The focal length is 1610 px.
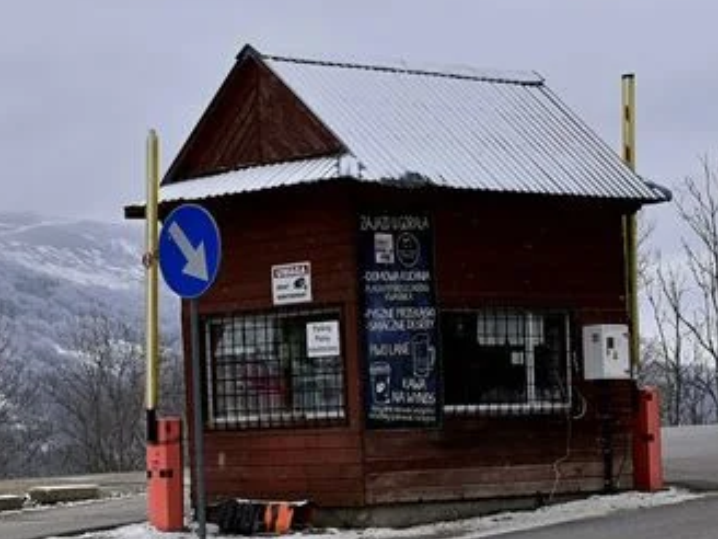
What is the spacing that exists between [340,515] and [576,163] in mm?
5213

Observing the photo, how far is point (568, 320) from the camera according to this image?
1867 centimetres

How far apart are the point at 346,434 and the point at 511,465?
204cm

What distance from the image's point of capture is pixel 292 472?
17.8 m

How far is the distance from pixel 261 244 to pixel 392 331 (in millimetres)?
1921

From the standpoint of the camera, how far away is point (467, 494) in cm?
1775

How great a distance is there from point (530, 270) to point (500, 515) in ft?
9.33

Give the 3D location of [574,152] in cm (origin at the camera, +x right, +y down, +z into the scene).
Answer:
(263, -143, 1956)

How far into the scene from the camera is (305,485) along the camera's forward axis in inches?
698

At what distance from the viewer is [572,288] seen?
18.7 m

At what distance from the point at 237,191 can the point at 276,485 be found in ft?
10.8

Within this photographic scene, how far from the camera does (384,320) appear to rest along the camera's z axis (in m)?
17.4

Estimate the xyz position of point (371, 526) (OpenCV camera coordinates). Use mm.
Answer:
(131, 2774, 17214)

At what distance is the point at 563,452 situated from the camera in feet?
60.6

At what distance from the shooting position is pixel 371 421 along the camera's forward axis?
1728 cm

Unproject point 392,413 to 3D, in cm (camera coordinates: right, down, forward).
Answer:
(37, 156, 1736)

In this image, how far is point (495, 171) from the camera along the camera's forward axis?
18230 millimetres

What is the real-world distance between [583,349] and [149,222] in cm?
524
